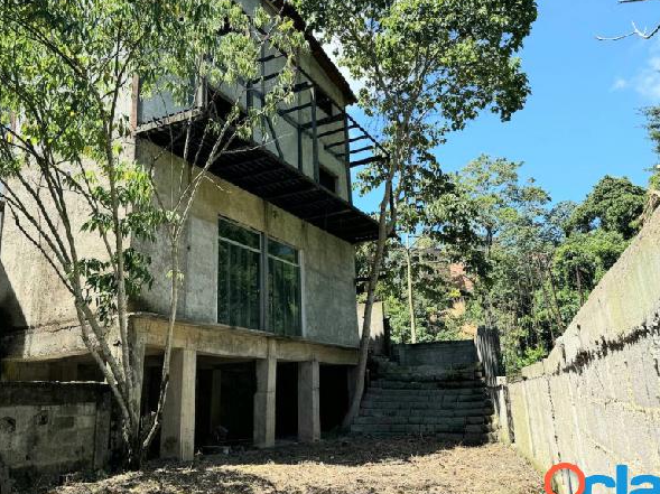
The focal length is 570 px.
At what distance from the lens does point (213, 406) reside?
1569 centimetres

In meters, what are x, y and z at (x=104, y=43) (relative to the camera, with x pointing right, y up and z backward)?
(-3.19, 2.89, -7.95)

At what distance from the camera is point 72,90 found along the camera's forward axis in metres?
8.02

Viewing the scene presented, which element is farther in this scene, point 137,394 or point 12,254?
point 12,254

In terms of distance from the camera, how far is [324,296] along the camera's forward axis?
55.3 ft

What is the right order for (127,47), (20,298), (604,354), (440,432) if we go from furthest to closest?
(440,432)
(20,298)
(127,47)
(604,354)

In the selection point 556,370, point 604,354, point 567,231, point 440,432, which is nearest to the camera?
point 604,354

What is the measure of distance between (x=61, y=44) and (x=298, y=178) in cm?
657

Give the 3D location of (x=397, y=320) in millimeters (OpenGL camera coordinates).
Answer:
(4010, -4398, -34089)

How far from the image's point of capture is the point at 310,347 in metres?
15.3

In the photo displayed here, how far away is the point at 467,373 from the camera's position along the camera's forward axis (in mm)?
16224

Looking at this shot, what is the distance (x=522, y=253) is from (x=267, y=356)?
24167 millimetres

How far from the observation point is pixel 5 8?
6941 millimetres

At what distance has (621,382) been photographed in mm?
2468

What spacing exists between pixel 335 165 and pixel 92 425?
12.1m

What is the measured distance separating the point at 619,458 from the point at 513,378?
961 cm

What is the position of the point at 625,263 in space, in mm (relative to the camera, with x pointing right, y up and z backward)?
(1077, -60, -2077)

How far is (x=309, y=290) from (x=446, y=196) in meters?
6.01

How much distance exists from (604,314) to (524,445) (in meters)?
8.21

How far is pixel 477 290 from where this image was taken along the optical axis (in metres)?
26.7

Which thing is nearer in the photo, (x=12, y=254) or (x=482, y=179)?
(x=12, y=254)

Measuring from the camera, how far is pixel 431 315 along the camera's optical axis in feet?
129

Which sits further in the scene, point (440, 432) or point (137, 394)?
point (440, 432)
